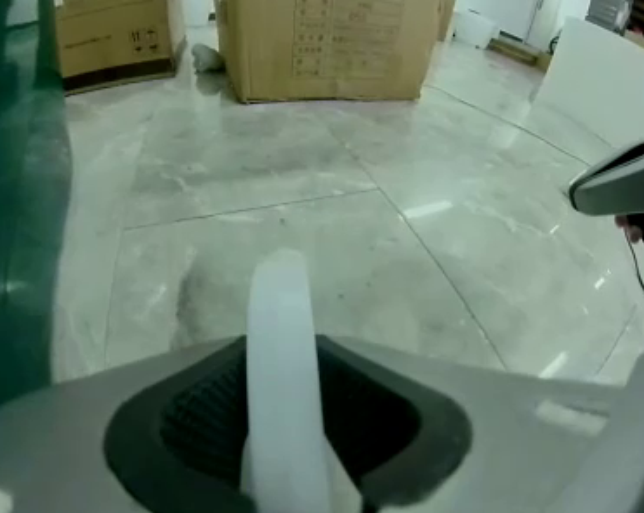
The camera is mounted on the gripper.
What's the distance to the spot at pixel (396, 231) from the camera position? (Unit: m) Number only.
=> 0.364
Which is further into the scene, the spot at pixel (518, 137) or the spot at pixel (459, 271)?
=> spot at pixel (518, 137)
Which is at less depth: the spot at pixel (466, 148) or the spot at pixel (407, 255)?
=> spot at pixel (407, 255)
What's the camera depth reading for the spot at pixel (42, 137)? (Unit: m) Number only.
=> 0.197
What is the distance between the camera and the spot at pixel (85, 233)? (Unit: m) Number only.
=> 0.273
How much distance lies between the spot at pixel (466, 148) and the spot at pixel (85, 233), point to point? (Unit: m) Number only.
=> 0.764
